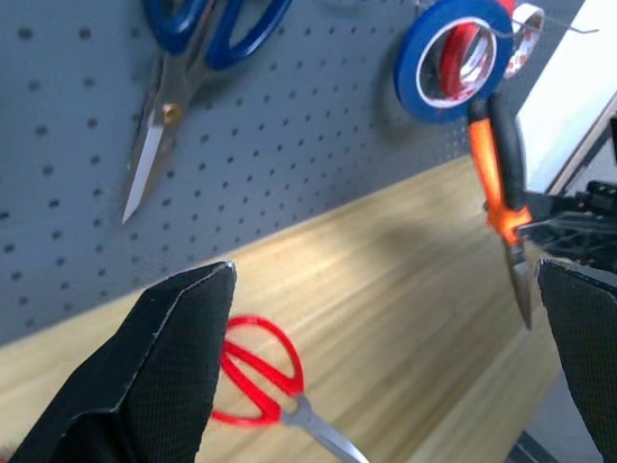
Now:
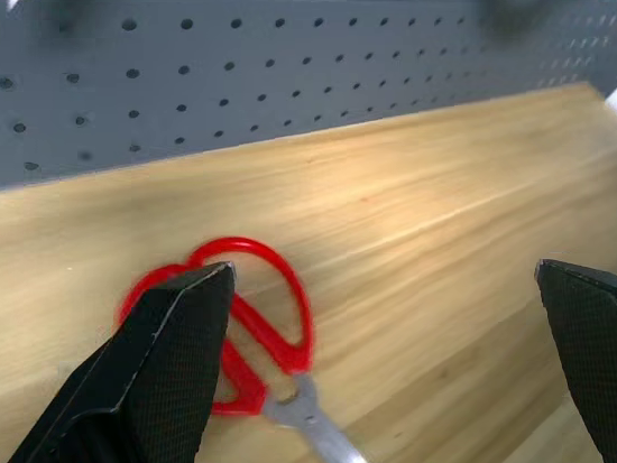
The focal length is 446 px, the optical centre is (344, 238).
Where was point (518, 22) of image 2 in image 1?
[402, 136]
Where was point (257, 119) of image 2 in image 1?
[238, 234]
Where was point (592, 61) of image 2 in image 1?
[466, 141]
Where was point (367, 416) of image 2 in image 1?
[344, 414]
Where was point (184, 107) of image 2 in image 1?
[194, 238]
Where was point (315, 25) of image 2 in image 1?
[271, 174]
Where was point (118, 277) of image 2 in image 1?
hidden
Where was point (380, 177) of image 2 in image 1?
[327, 257]
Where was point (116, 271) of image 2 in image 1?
hidden
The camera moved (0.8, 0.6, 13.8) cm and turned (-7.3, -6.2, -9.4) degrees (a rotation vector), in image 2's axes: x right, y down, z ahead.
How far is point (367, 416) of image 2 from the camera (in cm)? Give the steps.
In image 1: (344, 414)
Lens distortion: small
With the camera's turn undone = (344, 414) rotated by (7.3, 6.2, 9.4) degrees = (368, 353)
Disparity in y = 353 − 416 = -63 px
Pixels from centre = 353 − 238 = 115 px
Depth = (focal length × move down − pixels from centre × move ahead) / disparity = (446 × 0.6 − 115 × 13.8) / (-63) = (267.6 − 1587) / (-63) = -1319.4 / (-63) = 20.9 cm
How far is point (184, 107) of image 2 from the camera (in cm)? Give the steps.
In image 1: (194, 238)
Lens distortion: small
With the camera's turn undone = (194, 238) rotated by (7.3, 6.2, 9.4) degrees = (251, 162)
Disparity in x = 251 − 184 = 67 px
Pixels from centre = 251 − 344 = -93 px
Depth = (focal length × move right − pixels from centre × move ahead) / disparity = (446 × 0.8 − (-93) × 13.8) / 67 = (356.8 − (-1283.4)) / 67 = 1640.2 / 67 = 24.5 cm
